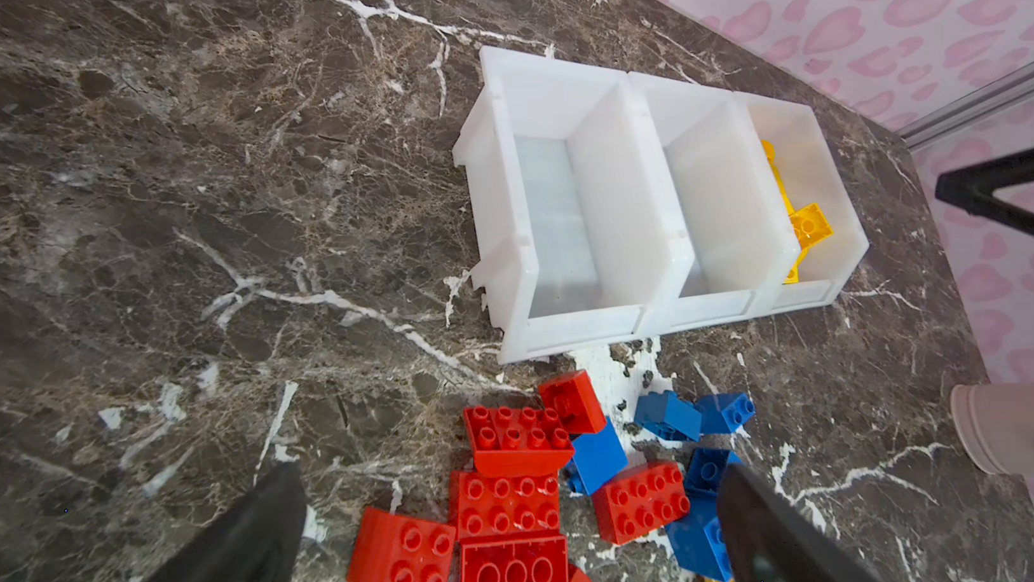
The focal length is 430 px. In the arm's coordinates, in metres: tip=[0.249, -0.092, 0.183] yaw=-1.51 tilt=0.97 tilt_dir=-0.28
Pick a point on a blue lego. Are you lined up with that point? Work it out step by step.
Blue lego: at (664, 414)
Going straight down, the gripper lands at: (373, 462)
Offset right in the picture ≈ 0.188 m
Offset up in the picture ≈ 0.026 m
Picture right, in the arm's axes = (cos(yaw), sin(yaw)) = (cos(-1.51), sin(-1.51)) = (0.061, -0.998)
Picture up, in the arm's axes = (-sin(yaw), cos(yaw)) = (0.998, 0.061)
Move = offset right * picture right + offset up * picture up = 0.188 * (0.061, -0.998) + 0.026 * (0.998, 0.061) = (0.037, -0.186) m
Goal = tip + move = (0.249, -0.092) + (0.037, -0.186) = (0.286, -0.278) m
Distance to move = sqrt(0.037^2 + (-0.186)^2) = 0.190 m
Lined up (within 0.02 m)? 0.190 >= 0.02, so no
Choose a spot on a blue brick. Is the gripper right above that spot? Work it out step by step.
Blue brick: at (600, 459)
Going straight down, the gripper lands at: (373, 462)
Offset right in the picture ≈ 0.142 m
Offset up in the picture ≈ -0.001 m
Picture right, in the arm's axes = (cos(yaw), sin(yaw)) = (cos(-1.51), sin(-1.51)) = (0.061, -0.998)
Picture up, in the arm's axes = (-sin(yaw), cos(yaw)) = (0.998, 0.061)
Move = offset right * picture right + offset up * picture up = 0.142 * (0.061, -0.998) + (-0.001) * (0.998, 0.061) = (0.008, -0.142) m
Goal = tip + move = (0.249, -0.092) + (0.008, -0.142) = (0.257, -0.234) m
Distance to move = sqrt(0.008^2 + (-0.142)^2) = 0.142 m
Lined up (within 0.02 m)? 0.142 >= 0.02, so no
